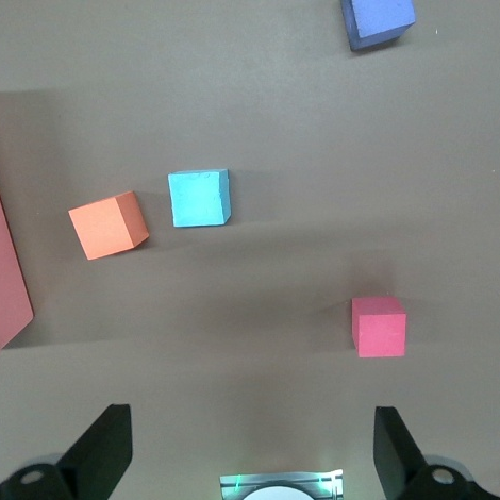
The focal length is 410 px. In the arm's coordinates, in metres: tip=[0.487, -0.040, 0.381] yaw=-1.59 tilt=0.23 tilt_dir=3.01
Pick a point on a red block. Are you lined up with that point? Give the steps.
Red block: at (379, 327)
Going straight down, the gripper lands at: (279, 215)
Error right in the picture ≈ 0.124 m
Error up in the picture ≈ -0.132 m
Picture right, in the arm's axes = (cos(yaw), sin(yaw)) = (cos(-1.59), sin(-1.59)) = (-0.019, -1.000)
Picture up, in the arm's axes = (-sin(yaw), cos(yaw)) = (1.000, -0.019)
Move = error right × picture right + error up × picture up = 0.124 × (-0.019, -1.000) + (-0.132) × (1.000, -0.019) = (-0.134, -0.121) m
New position = tip + move = (0.487, -0.040) + (-0.134, -0.121) = (0.353, -0.161) m
Distance to move = √((-0.134)² + (-0.121)²) = 0.181 m
Lined up (within 0.02 m)? 0.181 ≥ 0.02, so no
